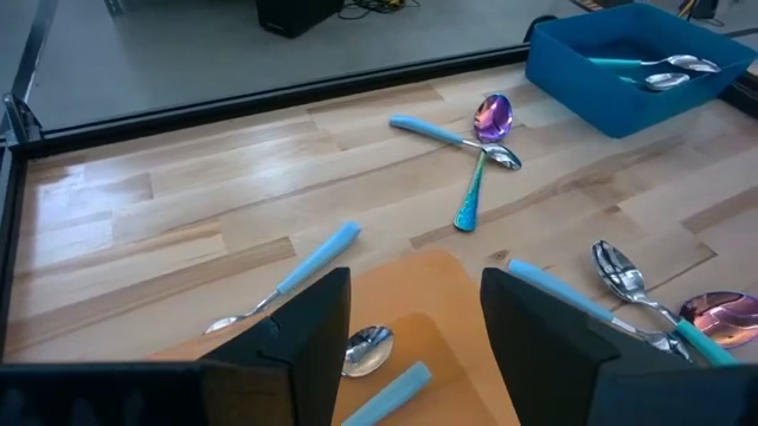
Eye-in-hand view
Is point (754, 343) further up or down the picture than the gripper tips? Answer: Down
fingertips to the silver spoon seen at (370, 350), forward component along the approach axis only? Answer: 11.9cm
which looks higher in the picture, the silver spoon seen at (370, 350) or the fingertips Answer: The fingertips
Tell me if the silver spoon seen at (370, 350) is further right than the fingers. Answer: No
